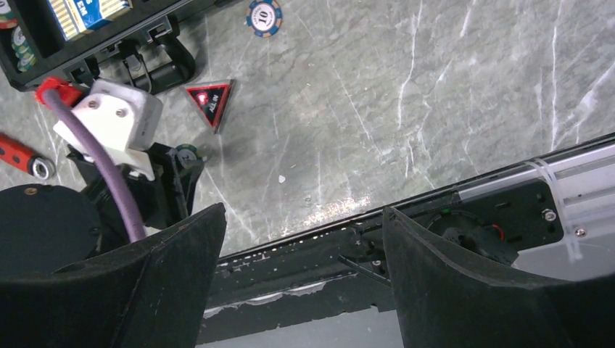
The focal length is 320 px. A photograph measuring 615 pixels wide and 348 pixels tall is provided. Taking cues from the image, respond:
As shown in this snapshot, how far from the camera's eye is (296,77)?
350 mm

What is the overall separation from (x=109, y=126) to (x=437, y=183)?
0.306m

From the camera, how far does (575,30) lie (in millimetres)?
278

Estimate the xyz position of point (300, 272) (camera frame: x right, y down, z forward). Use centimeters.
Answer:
(-1.7, 13.2, 41.5)

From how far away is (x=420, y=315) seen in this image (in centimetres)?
9.2

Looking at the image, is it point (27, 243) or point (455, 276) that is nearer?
point (455, 276)

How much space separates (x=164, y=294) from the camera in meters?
0.091

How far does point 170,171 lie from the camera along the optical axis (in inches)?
10.61

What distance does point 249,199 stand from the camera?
0.406 metres

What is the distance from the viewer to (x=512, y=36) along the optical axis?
0.290 meters

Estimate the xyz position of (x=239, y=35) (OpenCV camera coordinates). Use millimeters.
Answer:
(-83, -154, 352)

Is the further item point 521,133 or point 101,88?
point 521,133

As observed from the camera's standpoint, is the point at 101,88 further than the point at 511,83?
No

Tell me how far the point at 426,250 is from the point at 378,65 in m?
0.273

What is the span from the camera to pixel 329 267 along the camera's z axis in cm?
40.2

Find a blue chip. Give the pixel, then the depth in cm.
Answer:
(263, 17), 33.9 cm

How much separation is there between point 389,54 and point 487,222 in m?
0.205

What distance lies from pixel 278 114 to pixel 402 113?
0.139 meters
